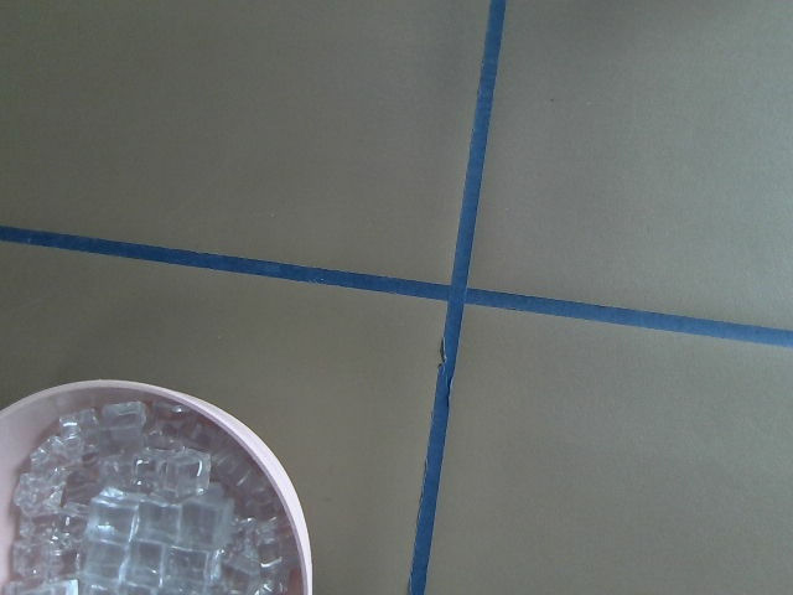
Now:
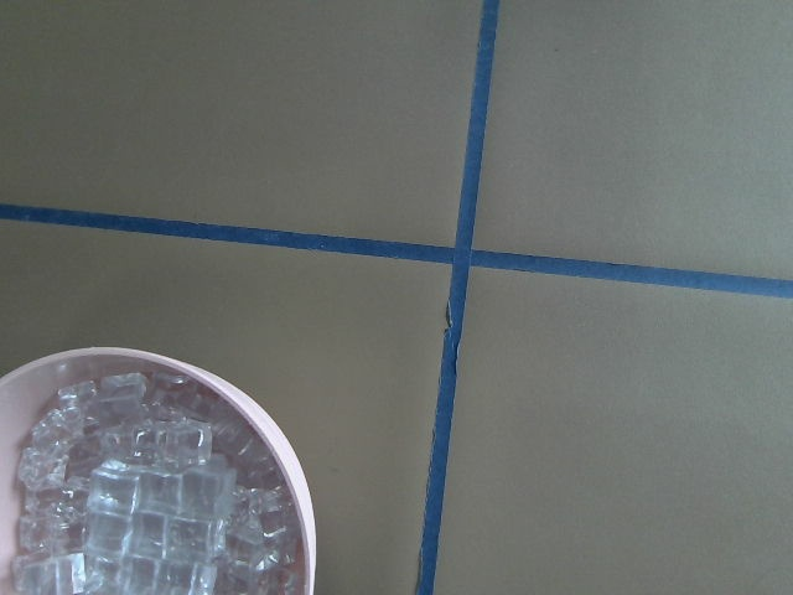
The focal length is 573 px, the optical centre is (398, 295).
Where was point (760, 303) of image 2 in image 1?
[738, 347]
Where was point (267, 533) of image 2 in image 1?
[263, 564]
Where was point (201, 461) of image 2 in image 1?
[199, 490]
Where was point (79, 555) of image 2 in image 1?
[74, 582]
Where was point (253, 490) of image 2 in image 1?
[249, 519]
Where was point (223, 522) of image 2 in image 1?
[219, 551]
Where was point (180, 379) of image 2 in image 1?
[179, 408]
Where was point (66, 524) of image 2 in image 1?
[61, 551]
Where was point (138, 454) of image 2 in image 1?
[137, 483]
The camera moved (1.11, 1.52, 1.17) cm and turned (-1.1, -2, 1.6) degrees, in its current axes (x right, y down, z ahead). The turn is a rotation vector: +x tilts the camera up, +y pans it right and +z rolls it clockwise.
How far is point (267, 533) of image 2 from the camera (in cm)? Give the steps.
Same point in image 1: (263, 564)
Lens distortion: small
Without the rotation = (263, 564) rotated by (1.1, 2, -1.6) degrees = (292, 552)
Shift in x = 292 - 267 = 25 px
Pixels from centre = 292 - 398 = -106 px
Depth = (focal length · move right - pixels from centre · move ahead) / shift = (573 · 1.11 - (-106) · 1.17) / 25 = (636.03 - (-124.02)) / 25 = 760.05 / 25 = 30.4 cm
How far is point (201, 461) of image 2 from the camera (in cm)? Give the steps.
Same point in image 1: (199, 490)
Lens distortion: small
Without the rotation = (199, 490) rotated by (1.1, 2, -1.6) degrees = (228, 481)
Shift in x = 228 - 201 = 27 px
Pixels from centre = 228 - 398 = -170 px
Depth = (focal length · move right - pixels from centre · move ahead) / shift = (573 · 1.11 - (-170) · 1.17) / 27 = (636.03 - (-198.9)) / 27 = 834.93 / 27 = 30.9 cm
